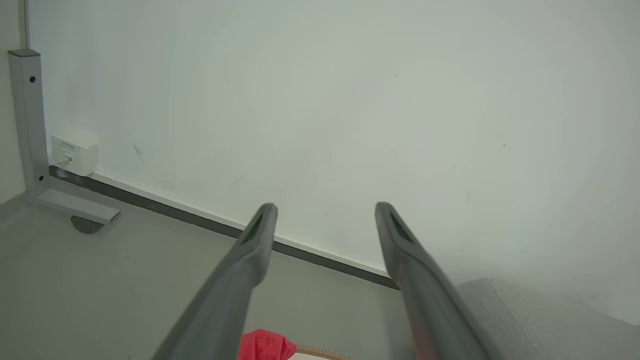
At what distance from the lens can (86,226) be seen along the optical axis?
568mm

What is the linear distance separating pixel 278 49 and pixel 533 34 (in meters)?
0.569

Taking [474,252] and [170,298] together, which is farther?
[474,252]

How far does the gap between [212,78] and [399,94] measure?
44.0 cm

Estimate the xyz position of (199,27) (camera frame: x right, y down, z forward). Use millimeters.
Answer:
(-259, -350, 507)

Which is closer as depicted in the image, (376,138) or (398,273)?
(398,273)

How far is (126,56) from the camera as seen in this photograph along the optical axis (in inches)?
20.83

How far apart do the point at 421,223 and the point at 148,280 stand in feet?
2.509

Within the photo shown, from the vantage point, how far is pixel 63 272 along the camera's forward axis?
1.621 ft

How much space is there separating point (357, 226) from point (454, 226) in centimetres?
31.2

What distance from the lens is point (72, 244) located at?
0.546 meters

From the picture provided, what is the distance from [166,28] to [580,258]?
1.470 metres

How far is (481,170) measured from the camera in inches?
26.79

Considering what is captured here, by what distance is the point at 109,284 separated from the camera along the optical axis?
0.520 meters

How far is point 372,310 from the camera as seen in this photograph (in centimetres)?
79.2

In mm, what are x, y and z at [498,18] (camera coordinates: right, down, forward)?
(381, -373, 502)

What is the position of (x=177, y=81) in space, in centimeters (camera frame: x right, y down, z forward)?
(-33.3, -25.7, 55.7)

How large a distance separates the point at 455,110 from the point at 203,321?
0.692 meters

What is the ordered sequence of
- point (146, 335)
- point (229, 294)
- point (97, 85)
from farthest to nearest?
point (97, 85) → point (146, 335) → point (229, 294)

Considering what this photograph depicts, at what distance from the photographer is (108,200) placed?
675 millimetres

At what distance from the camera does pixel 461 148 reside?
0.649 metres

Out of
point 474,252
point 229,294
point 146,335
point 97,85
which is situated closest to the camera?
point 229,294

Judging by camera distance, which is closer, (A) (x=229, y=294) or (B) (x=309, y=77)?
(A) (x=229, y=294)
